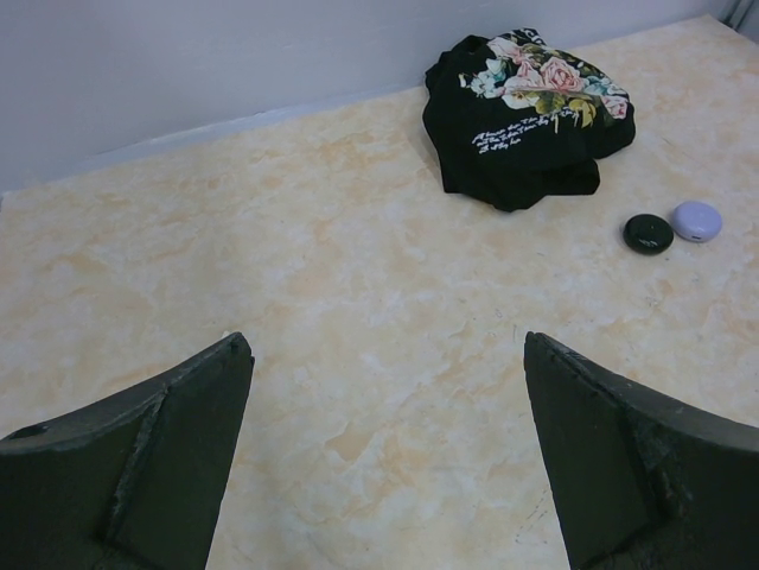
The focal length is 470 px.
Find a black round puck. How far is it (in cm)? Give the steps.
Pixel: (649, 234)
Opposite edges: (626, 223), (669, 245)
Span in pixels = sqrt((669 - 626)**2 + (245 - 223)**2) = 48 px
Actual span ~ 4.8 cm
Depth = focal length * actual span / span in pixels = 470 * 4.8 / 48 = 47.0 cm
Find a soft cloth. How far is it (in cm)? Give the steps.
Pixel: (520, 113)
Opposite edges: (428, 132), (631, 104)
Span in pixels = sqrt((631 - 428)**2 + (132 - 104)**2) = 205 px
Actual span ~ 24.7 cm
Depth = focal length * actual span / span in pixels = 470 * 24.7 / 205 = 56.6 cm
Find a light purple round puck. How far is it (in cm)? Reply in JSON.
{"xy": [696, 222], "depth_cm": 48.7}
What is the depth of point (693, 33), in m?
0.73
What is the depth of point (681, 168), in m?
0.56
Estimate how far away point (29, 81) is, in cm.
52.5
